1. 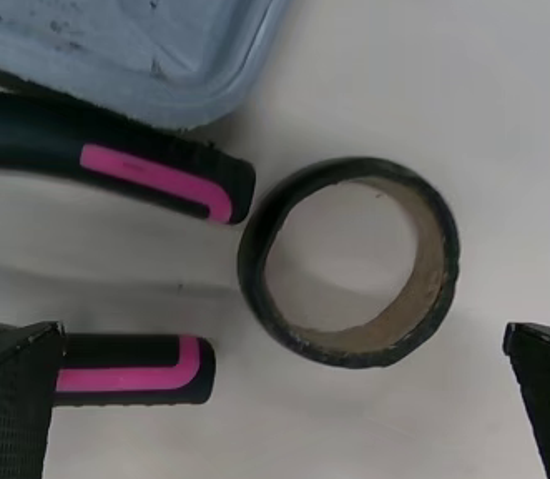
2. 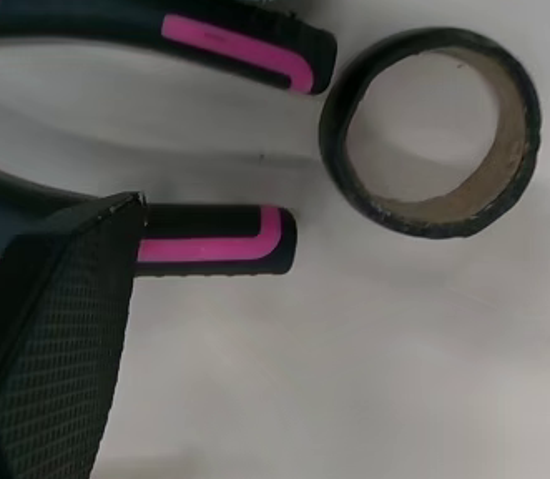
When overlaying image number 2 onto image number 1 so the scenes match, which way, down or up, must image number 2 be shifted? down
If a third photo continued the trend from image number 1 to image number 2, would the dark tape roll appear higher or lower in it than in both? higher
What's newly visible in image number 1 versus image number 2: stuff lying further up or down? up
